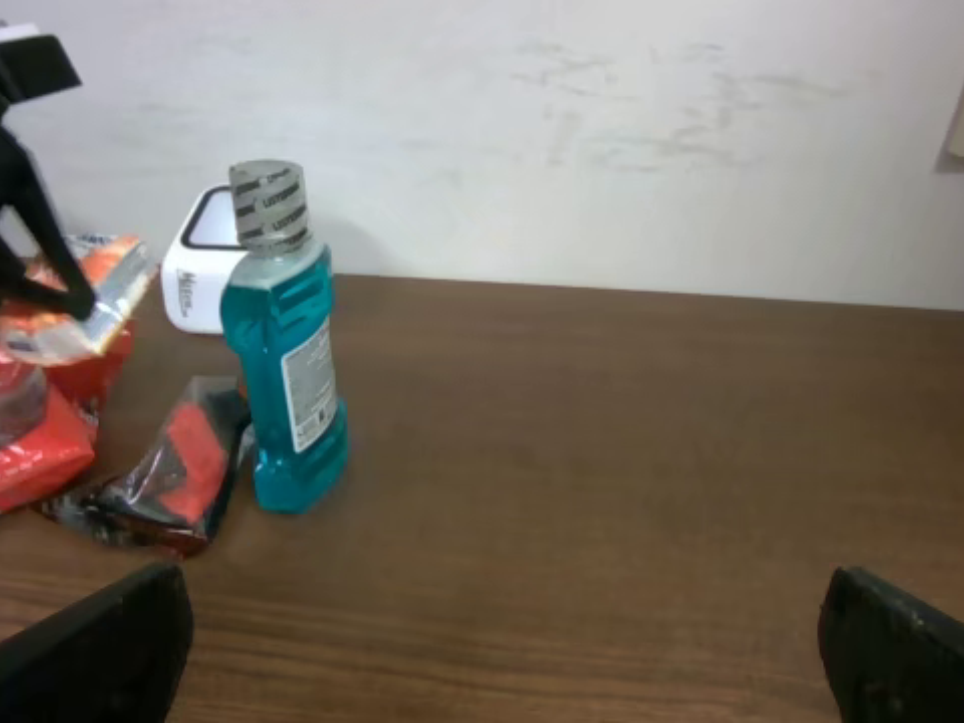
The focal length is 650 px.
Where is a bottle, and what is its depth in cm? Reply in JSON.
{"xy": [278, 294], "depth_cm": 28.7}
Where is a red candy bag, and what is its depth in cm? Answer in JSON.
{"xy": [1, 450], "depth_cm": 32.3}
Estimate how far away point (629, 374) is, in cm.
48.9
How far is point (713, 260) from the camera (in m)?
0.609
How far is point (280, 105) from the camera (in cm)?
56.7
